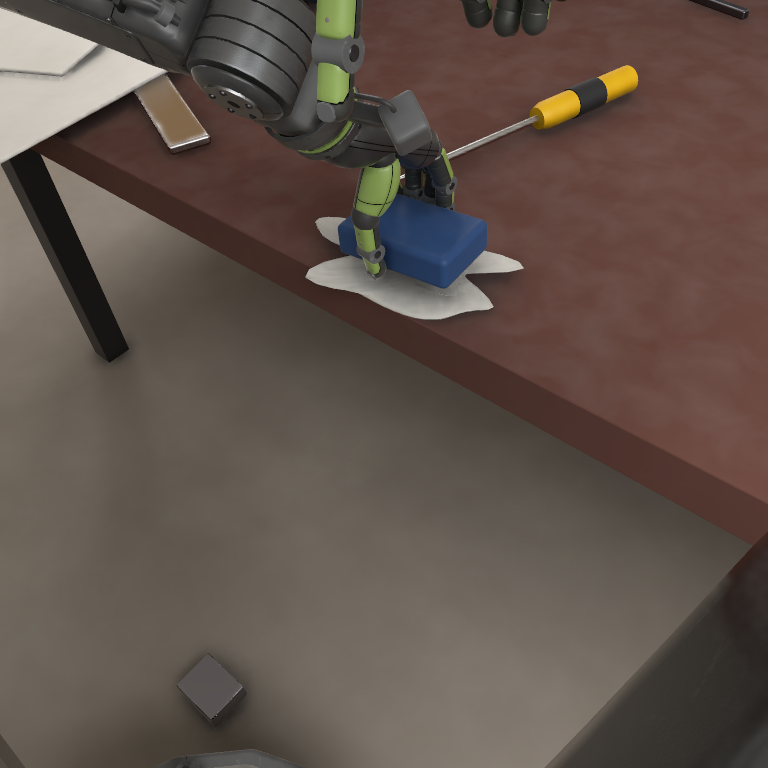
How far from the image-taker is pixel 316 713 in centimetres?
118.4

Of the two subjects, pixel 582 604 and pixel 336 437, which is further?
pixel 336 437

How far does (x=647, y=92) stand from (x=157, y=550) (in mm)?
1139

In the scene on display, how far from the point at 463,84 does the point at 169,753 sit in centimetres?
107.8

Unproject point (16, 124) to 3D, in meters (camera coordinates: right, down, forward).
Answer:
(-0.441, -0.311, 0.880)

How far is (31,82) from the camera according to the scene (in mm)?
963

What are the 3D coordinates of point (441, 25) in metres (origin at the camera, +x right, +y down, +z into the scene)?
(0.081, -0.505, 1.033)

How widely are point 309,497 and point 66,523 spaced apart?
0.49m

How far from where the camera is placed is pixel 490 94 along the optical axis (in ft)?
2.90

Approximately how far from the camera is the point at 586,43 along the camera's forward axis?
0.96m

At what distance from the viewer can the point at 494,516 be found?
55.50 inches

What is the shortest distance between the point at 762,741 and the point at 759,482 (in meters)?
0.46

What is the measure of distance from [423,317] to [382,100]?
0.24m

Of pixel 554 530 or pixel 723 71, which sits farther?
pixel 554 530

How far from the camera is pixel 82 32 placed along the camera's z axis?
1.471 feet

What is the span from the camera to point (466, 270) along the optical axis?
2.093ft

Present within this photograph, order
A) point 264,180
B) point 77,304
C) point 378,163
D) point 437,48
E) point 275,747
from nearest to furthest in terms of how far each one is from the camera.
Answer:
point 378,163
point 264,180
point 437,48
point 275,747
point 77,304

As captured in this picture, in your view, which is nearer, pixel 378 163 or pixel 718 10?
pixel 378 163

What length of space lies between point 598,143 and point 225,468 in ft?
3.38

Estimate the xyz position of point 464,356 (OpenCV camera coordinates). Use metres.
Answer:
(0.066, -0.023, 0.603)

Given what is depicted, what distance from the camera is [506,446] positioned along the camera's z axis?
152.2 centimetres

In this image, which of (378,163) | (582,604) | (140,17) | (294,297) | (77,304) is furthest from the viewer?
(294,297)

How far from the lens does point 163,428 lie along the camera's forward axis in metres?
1.62
